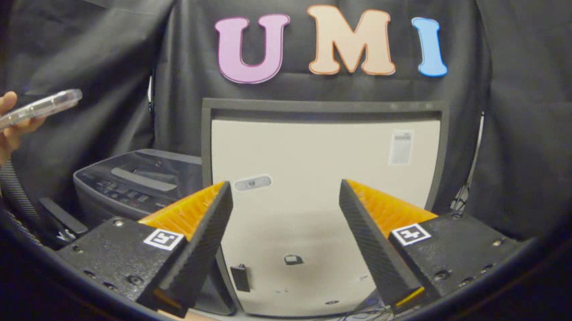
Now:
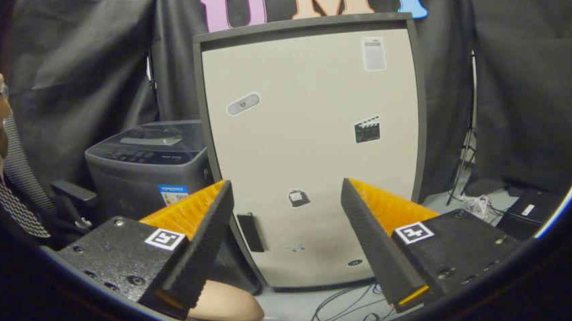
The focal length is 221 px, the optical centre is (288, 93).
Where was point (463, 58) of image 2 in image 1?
[473, 118]
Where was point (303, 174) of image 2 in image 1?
[302, 253]
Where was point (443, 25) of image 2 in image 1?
[460, 85]
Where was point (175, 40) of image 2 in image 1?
[182, 64]
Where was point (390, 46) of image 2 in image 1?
[419, 140]
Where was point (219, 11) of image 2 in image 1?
[232, 43]
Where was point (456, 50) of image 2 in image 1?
[468, 111]
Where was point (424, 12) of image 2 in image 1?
[444, 70]
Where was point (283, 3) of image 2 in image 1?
[302, 46]
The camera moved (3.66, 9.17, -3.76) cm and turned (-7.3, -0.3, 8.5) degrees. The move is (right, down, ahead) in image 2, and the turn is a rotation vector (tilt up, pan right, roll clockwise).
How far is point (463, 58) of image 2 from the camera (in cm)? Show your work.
Same point in image 1: (473, 118)
Lens distortion: too large to triangulate
Depth by eye: about 76.8 cm
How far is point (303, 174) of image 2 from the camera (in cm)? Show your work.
Same point in image 1: (302, 253)
Lens distortion: too large to triangulate
Depth by eye: about 31.3 cm
